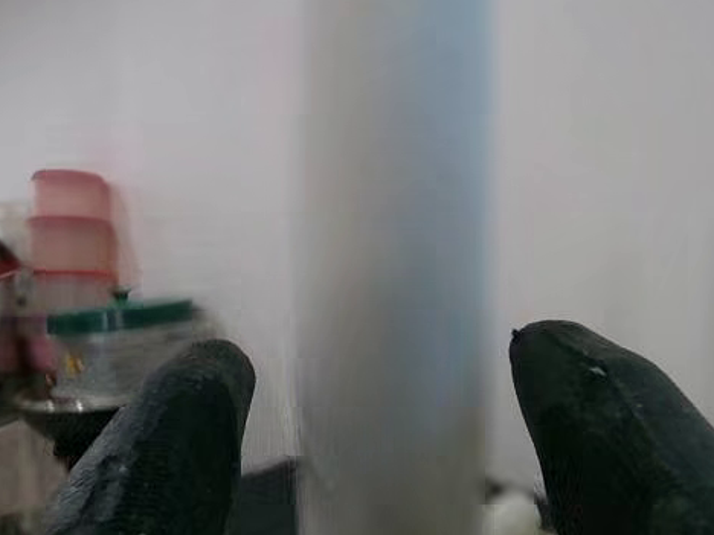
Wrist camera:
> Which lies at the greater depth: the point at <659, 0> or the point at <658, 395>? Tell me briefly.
I think the point at <659, 0>.
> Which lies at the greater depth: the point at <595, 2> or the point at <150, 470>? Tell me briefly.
I think the point at <595, 2>.
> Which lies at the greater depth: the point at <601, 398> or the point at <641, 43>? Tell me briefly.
I think the point at <641, 43>.
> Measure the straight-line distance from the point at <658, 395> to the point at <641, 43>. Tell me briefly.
Somewhere around 94.0 cm.
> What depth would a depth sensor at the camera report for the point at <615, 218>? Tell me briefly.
88.3 cm, roughly.
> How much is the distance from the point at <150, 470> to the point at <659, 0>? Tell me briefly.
Just about 99.4 cm.
